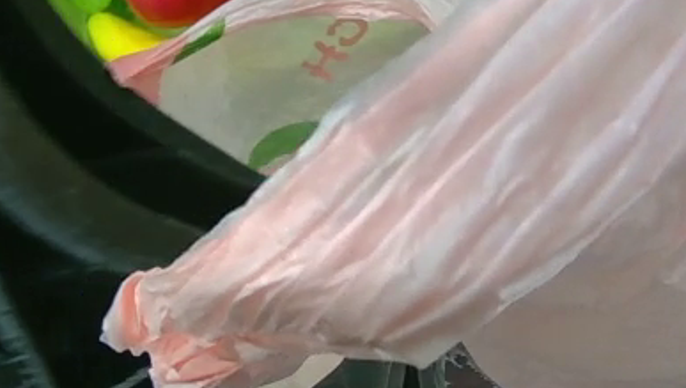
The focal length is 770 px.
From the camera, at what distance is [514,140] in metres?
0.101

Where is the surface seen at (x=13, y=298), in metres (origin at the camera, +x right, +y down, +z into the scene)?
(-0.057, 0.018, 0.139)

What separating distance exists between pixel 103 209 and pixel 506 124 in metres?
0.078

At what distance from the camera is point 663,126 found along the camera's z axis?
0.101 meters

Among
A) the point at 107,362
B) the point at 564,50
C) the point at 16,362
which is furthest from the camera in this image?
the point at 107,362

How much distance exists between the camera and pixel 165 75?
0.260 meters

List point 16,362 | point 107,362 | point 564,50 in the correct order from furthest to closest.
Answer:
point 107,362 → point 16,362 → point 564,50

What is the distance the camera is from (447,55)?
104 millimetres

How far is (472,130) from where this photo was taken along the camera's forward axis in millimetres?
102

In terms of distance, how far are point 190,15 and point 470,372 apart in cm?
38.4

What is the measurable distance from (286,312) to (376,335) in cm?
1.4

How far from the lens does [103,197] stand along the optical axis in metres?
0.147

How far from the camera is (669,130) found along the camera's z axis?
10.1 cm

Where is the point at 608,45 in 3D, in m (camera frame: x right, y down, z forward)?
(0.035, -0.020, 0.099)

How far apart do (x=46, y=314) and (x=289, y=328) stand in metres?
0.060

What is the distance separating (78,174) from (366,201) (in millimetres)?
62

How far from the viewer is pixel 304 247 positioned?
10.9 centimetres

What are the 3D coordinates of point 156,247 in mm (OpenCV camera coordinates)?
(-36, 10, 154)

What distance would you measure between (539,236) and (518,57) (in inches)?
0.95

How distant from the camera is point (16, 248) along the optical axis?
0.452 feet

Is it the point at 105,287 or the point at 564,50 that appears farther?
the point at 105,287

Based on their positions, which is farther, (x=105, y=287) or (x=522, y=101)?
(x=105, y=287)
